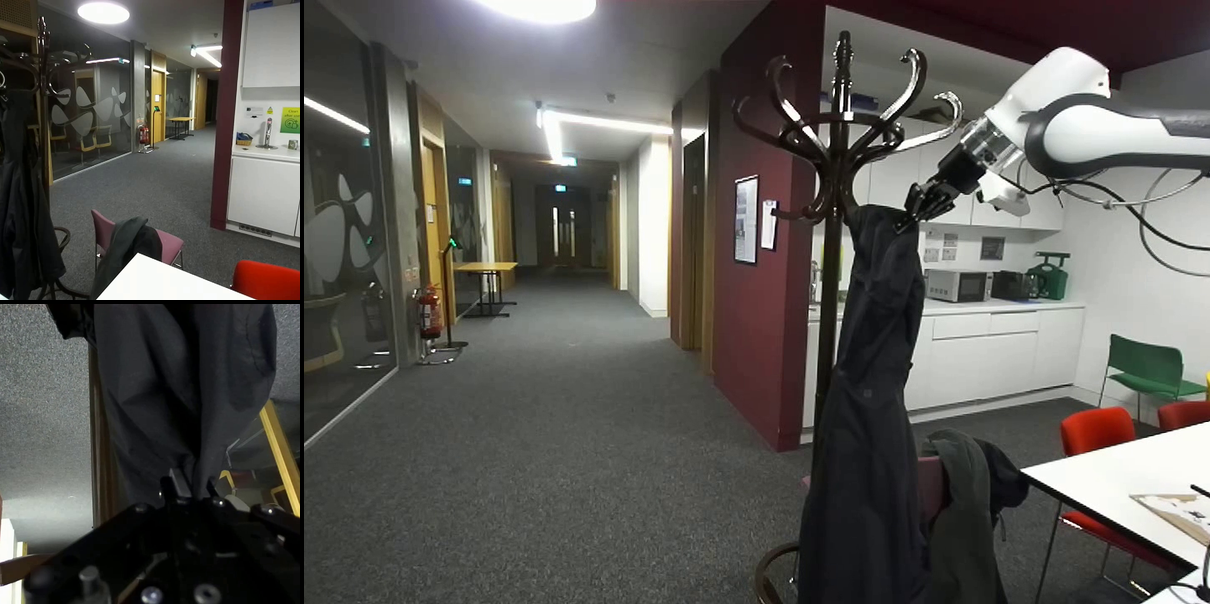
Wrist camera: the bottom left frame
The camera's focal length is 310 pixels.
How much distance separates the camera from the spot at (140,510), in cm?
Approximately 11.8cm
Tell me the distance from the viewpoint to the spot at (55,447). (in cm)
Approximately 322.6cm
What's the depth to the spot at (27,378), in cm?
Approximately 216.8cm
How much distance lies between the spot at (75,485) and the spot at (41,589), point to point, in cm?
Approximately 445.0cm
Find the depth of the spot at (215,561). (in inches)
Approximately 3.5in
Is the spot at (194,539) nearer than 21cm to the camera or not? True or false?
True
